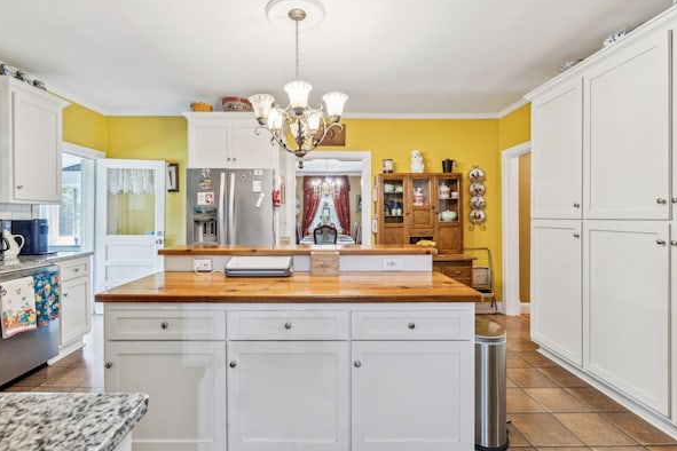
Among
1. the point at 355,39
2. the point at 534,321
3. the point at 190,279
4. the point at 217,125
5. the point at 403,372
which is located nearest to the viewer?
the point at 403,372

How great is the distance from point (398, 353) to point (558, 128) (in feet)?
7.58

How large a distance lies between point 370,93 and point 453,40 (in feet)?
4.26

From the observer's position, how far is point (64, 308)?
3.31m

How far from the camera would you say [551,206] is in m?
3.09

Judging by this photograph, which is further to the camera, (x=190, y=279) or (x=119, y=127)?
(x=119, y=127)

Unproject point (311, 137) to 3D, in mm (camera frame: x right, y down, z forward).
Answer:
(-193, -619, 2706)

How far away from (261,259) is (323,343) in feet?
2.50

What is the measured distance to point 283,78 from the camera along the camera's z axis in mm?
3616

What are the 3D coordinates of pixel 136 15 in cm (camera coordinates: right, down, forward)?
(-131, -137, 250)

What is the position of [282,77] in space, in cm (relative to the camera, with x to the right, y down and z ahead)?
(-53, -139, 359)

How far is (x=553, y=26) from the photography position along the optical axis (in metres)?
2.65

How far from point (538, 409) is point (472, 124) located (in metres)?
3.52

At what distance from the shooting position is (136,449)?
181 cm

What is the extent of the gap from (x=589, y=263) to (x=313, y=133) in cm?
213

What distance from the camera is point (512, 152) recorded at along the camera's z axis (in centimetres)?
458

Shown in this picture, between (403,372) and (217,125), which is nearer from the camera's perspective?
(403,372)

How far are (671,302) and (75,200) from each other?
20.7 feet

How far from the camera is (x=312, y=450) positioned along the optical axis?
1.79 meters

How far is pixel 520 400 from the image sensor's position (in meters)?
2.60

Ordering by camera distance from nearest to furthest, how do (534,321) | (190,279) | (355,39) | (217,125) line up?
(190,279), (355,39), (534,321), (217,125)

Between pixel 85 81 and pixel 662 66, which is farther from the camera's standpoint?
pixel 85 81

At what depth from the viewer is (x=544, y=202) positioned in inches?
125
